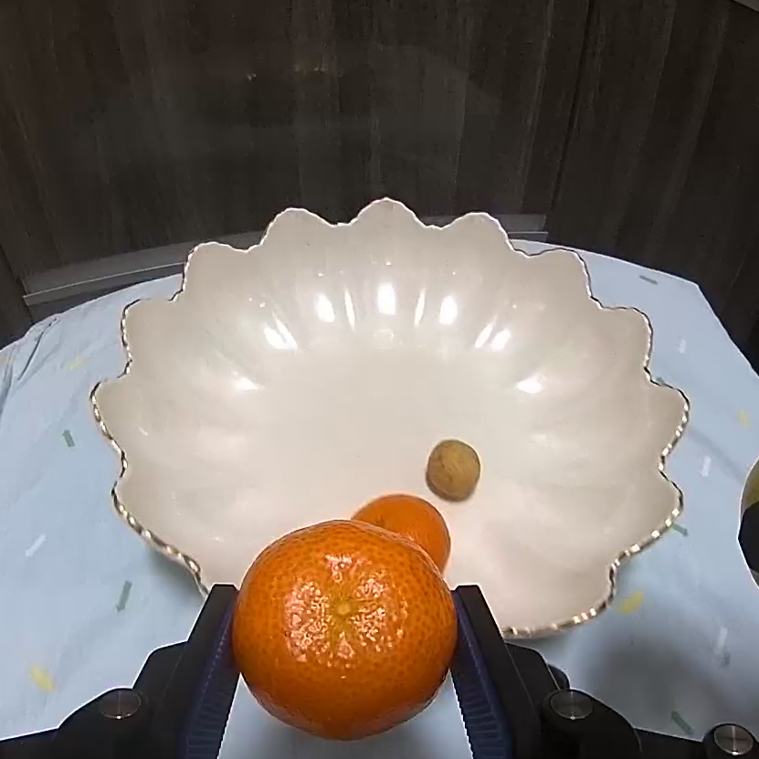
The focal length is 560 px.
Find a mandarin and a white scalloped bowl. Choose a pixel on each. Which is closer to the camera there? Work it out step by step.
Mandarin: at (342, 612), depth ≈ 9.6 cm
White scalloped bowl: at (297, 385), depth ≈ 32.7 cm
Depths: 9.6 < 32.7
Closer to the camera: mandarin
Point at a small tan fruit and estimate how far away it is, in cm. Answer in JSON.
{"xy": [454, 468], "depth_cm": 26.5}
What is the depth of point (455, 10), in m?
0.363
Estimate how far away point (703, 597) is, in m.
0.243
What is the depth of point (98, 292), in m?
0.528
